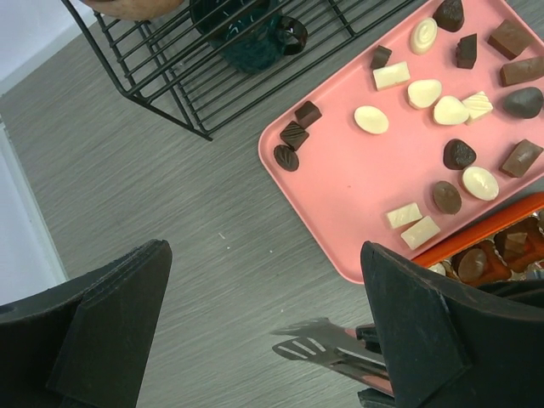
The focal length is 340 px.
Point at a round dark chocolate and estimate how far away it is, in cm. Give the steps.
Pixel: (286, 157)
Opposite edges: (275, 147), (297, 169)
Size in the image = √((297 - 275)² + (169 - 147)²) = 31 px
Physical size ≈ 3.6 cm
Depth = focal length × physical size / size in the image = 340 × 3.6 / 31 = 39.5 cm
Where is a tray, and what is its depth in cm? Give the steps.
Pixel: (354, 176)
Opposite edges: (366, 51), (481, 214)
Size in the image = √((481 - 366)² + (214 - 51)²) = 199 px
Physical size ≈ 21.8 cm
Depth = focal length × physical size / size in the image = 340 × 21.8 / 199 = 37.2 cm
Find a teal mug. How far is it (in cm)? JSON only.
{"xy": [253, 50], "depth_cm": 34.9}
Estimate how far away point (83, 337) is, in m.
0.080
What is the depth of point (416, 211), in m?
0.355
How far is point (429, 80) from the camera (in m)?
0.352
